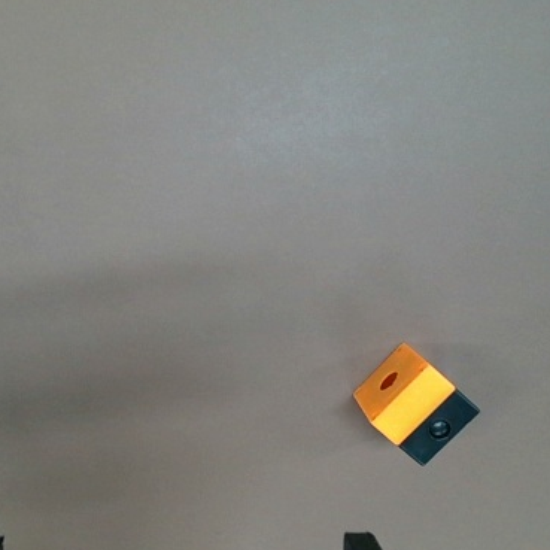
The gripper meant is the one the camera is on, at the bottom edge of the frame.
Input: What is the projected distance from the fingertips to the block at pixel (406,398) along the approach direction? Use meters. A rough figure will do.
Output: Depth-wise, along the approach, the block at pixel (406,398) lies in front of the fingers by 0.33 meters.
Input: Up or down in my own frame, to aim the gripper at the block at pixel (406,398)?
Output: To aim directly at the block at pixel (406,398), the end effector must shift, in its own frame, down.
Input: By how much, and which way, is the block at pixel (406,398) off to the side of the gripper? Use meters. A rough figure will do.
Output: The off-center distance of the block at pixel (406,398) from the gripper centerline is 0.18 meters to the right.
